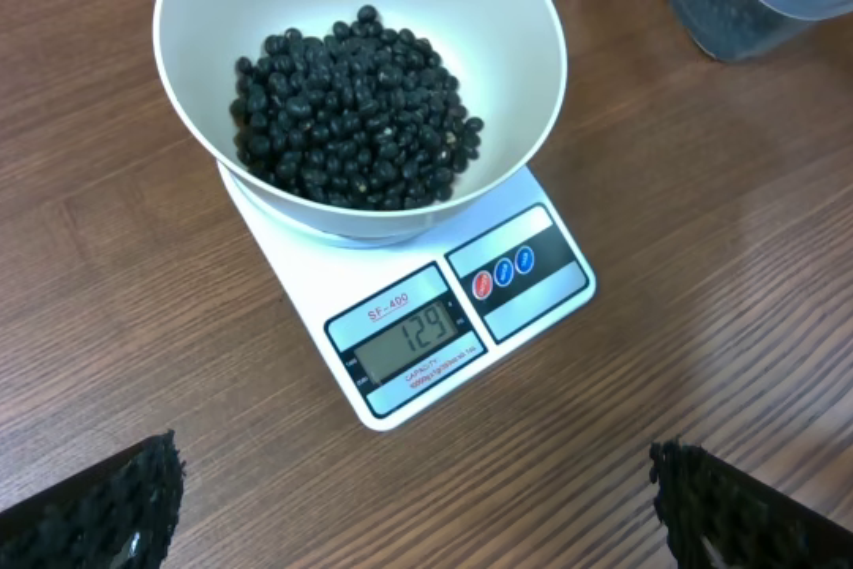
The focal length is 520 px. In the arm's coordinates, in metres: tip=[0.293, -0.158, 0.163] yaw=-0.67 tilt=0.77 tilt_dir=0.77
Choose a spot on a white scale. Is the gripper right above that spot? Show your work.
White scale: at (424, 307)
Spot straight below the gripper: (383, 453)
Gap right in the picture ~ 0.016 m
Gap up in the picture ~ 0.073 m
Picture right, in the arm's axes = (cos(yaw), sin(yaw)) = (cos(-0.67), sin(-0.67)) = (0.784, -0.621)
Picture up, in the arm's axes = (-sin(yaw), cos(yaw)) = (0.621, 0.784)
Move = gap right * picture right + gap up * picture up = 0.016 * (0.784, -0.621) + 0.073 * (0.621, 0.784) = (0.058, 0.047) m
New position = tip + move = (0.293, -0.158) + (0.058, 0.047) = (0.351, -0.111) m
Length of the move = sqrt(0.058**2 + 0.047**2) = 0.075 m
Lined up (within 0.02 m)? 0.075 >= 0.02, so no
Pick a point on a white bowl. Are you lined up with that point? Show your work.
White bowl: at (495, 37)
Spot straight below the gripper: (383, 453)
Gap right in the picture ~ 0.044 m
Gap up in the picture ~ 0.202 m
Picture right, in the arm's axes = (cos(yaw), sin(yaw)) = (cos(-0.67), sin(-0.67)) = (0.784, -0.621)
Picture up, in the arm's axes = (-sin(yaw), cos(yaw)) = (0.621, 0.784)
Move = gap right * picture right + gap up * picture up = 0.044 * (0.784, -0.621) + 0.202 * (0.621, 0.784) = (0.160, 0.131) m
New position = tip + move = (0.293, -0.158) + (0.160, 0.131) = (0.453, -0.027) m
Length of the move = sqrt(0.160**2 + 0.131**2) = 0.207 m
Lined up (within 0.02 m)? 0.207 >= 0.02, so no
